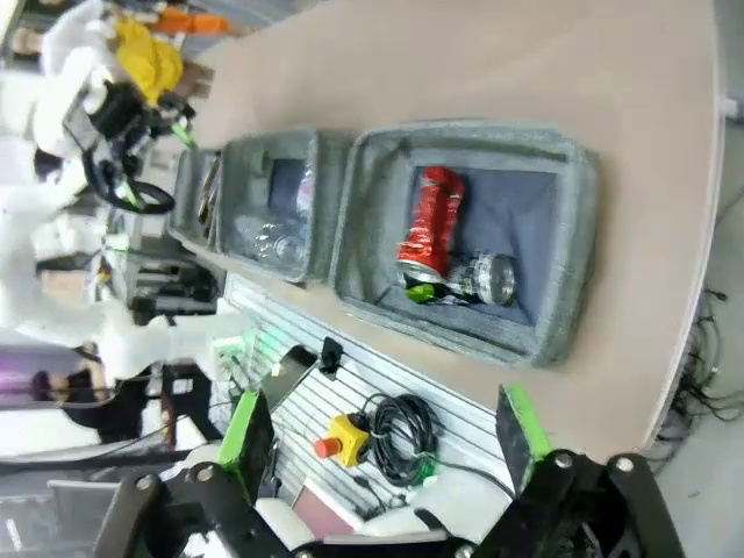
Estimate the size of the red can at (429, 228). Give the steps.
Real span ~ 13.2 cm
Opposite edges: (419, 281), (442, 167)
Span in pixels = sqrt((442 - 419)**2 + (281 - 167)**2) = 116 px
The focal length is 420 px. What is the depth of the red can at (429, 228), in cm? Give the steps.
Depth = focal length * real span / span in pixels = 420 * 13.2 / 116 = 47.8 cm
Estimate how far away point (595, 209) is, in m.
0.380
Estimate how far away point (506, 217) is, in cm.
44.7
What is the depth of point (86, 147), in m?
0.454
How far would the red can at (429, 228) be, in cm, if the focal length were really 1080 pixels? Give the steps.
Depth = focal length * real span / span in pixels = 1080 * 13.2 / 116 = 122.9 cm
